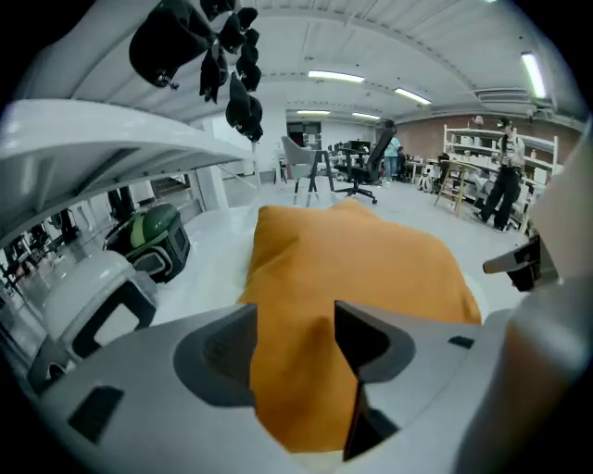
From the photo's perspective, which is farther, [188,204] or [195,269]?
[188,204]

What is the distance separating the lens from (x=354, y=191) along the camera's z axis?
1.80 metres

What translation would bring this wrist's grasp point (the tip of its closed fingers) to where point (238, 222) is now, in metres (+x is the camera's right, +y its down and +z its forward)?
(-0.360, -0.138, 0.704)

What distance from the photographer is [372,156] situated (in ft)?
4.60

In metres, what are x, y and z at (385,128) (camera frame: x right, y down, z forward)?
(1.001, -1.218, 1.176)

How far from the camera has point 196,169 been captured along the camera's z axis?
3.376 feet

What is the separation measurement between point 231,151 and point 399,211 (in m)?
1.76

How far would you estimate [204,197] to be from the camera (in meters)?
1.16

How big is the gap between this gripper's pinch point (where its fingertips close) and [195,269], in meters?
0.51

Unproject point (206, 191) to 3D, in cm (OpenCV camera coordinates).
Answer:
(-84.1, -42.3, 113.9)

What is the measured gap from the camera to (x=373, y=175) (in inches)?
58.89

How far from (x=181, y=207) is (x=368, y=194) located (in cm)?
202.0

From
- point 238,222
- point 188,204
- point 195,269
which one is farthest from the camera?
point 188,204

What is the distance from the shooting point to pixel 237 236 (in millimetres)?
647

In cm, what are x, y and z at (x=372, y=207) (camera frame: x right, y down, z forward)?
(91.6, -34.5, 154.2)

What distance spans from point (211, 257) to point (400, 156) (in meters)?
5.61

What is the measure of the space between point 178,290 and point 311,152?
1.26 meters

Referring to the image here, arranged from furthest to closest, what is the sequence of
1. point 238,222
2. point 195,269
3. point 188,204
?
point 188,204 → point 238,222 → point 195,269

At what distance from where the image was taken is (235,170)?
397.2 centimetres

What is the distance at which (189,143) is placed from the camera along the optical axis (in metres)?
0.22

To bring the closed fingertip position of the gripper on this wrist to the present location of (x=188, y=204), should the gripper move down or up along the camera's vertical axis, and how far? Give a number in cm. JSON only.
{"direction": "up", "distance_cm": 31.9}

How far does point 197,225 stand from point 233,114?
72.4 centimetres

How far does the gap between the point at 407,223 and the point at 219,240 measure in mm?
1537

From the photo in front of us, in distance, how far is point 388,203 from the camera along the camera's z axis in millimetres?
1719
